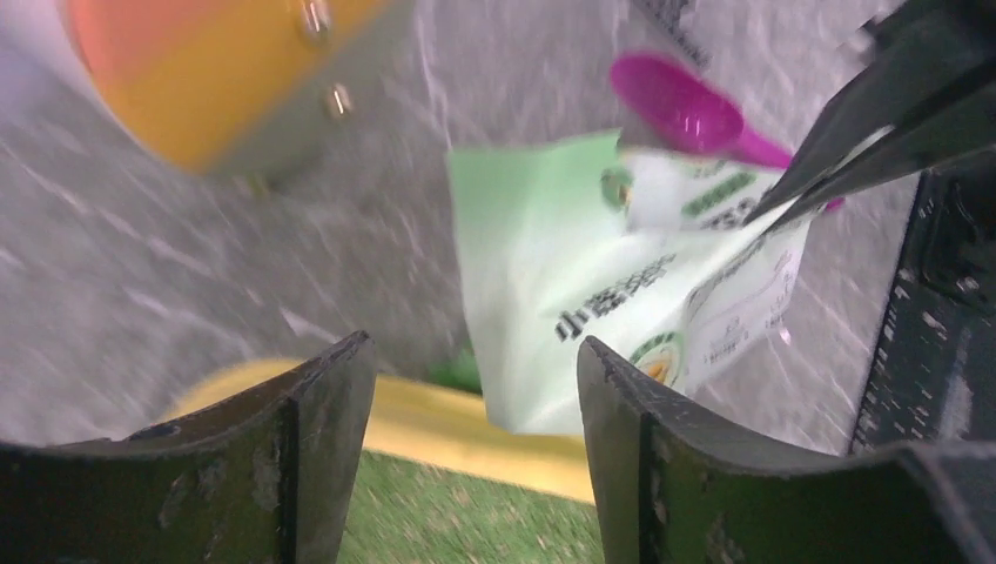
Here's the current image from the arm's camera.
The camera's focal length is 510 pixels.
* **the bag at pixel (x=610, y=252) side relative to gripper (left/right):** right
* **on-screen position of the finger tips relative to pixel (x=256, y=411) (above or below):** above
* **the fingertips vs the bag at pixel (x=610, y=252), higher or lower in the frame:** lower
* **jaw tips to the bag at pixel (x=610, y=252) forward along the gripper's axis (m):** 0.08
